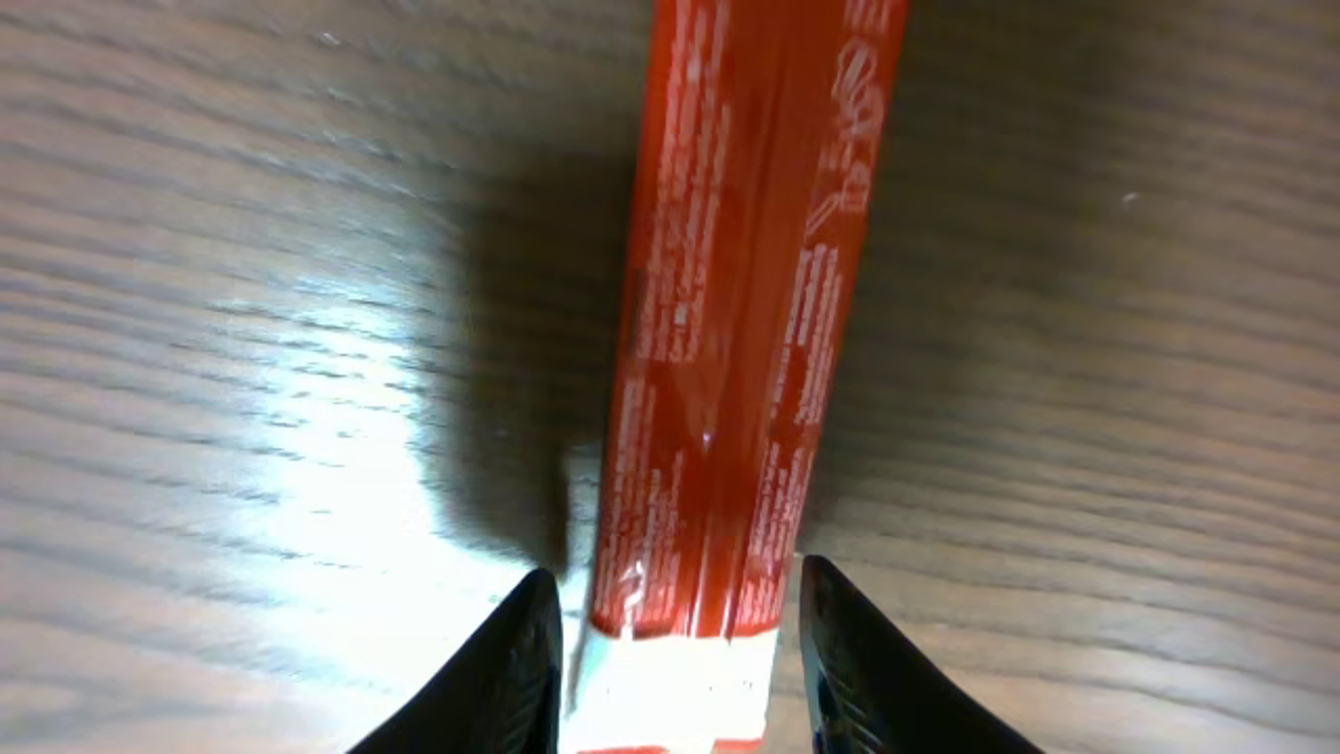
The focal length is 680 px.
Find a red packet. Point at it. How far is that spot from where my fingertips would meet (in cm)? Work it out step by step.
Where the fingertips would meet: at (662, 623), depth ≈ 9.5 cm
Red packet: at (769, 80), depth ≈ 7.2 cm
Forward = object depth − fingertip depth = 7.2 − 9.5 = -2.3 cm
Right of the fingertips ≈ 1.1 cm
Down from the fingertips ≈ -6.6 cm
Total distance = √(forward² + right² + down²) = √((-2.3)² + 1.1² + (-6.6)²) = 7.1 cm
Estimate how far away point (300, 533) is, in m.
0.096
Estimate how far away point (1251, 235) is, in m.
0.096
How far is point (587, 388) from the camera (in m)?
0.093
